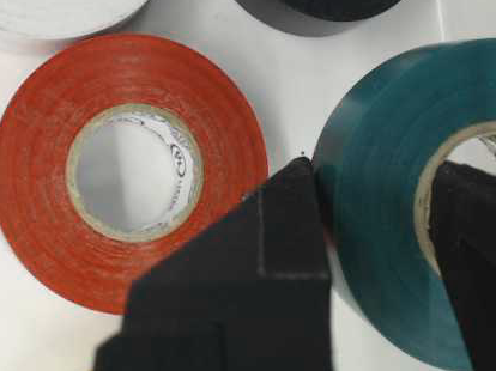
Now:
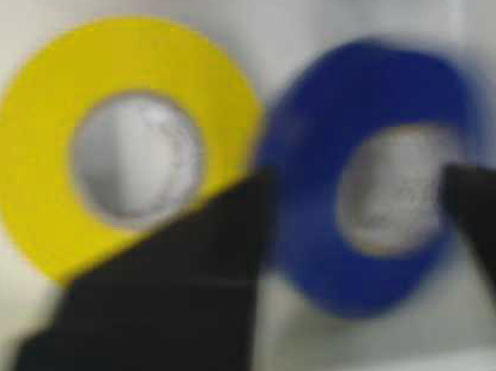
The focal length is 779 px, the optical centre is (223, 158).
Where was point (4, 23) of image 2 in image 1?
out of view
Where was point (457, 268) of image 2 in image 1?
out of view
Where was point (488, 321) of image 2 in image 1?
out of view
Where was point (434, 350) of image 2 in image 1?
out of view
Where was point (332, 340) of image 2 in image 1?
out of view
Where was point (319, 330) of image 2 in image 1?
out of view
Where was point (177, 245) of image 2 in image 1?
on the gripper
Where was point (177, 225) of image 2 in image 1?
on the gripper
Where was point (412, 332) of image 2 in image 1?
out of view
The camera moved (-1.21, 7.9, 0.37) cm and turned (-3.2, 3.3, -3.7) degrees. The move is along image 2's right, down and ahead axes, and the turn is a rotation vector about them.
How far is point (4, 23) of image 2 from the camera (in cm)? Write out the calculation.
Match in image 1: out of view, so can't triangulate
Estimated depth ≈ 21.0 cm
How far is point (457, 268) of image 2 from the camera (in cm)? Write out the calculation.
Match in image 1: out of view, so can't triangulate
Estimated depth ≈ 26.0 cm
